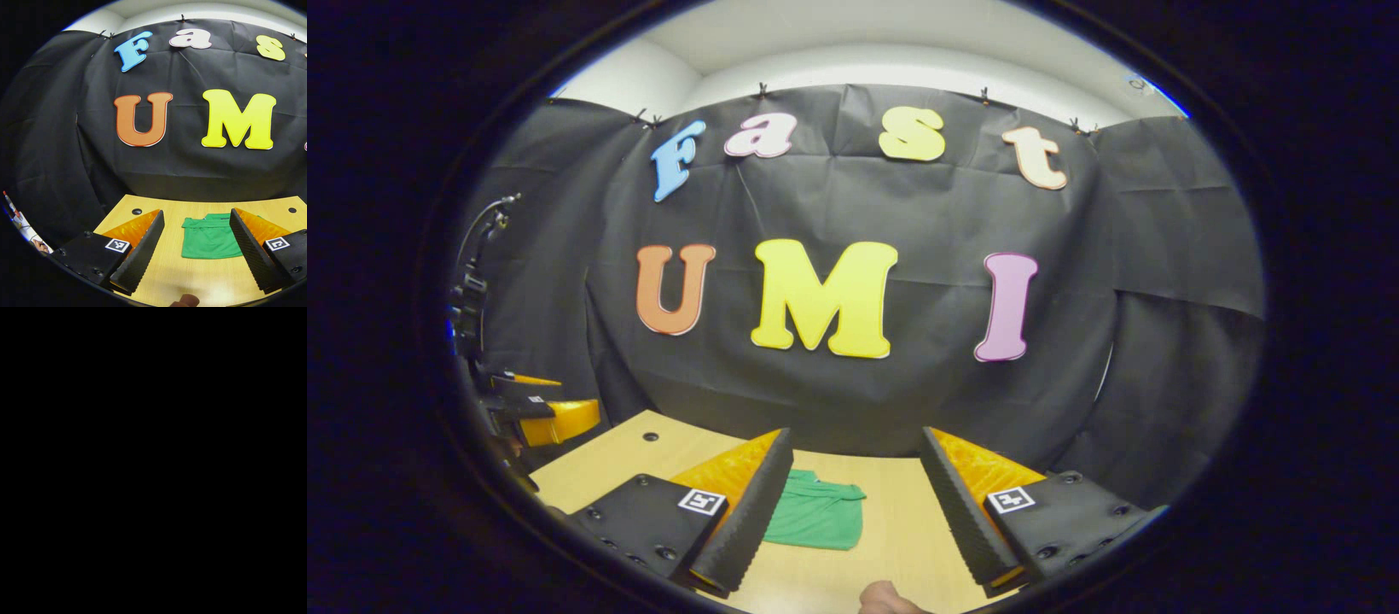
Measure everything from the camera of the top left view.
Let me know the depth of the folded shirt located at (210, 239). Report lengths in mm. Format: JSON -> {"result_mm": 317}
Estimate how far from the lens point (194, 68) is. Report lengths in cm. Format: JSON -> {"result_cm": 42.9}
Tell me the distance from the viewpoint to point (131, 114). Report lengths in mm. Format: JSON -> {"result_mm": 564}
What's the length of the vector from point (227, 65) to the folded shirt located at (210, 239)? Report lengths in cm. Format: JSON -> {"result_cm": 71.7}
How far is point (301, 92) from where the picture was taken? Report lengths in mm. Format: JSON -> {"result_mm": 244}
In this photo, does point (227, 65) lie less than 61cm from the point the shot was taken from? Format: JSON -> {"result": true}
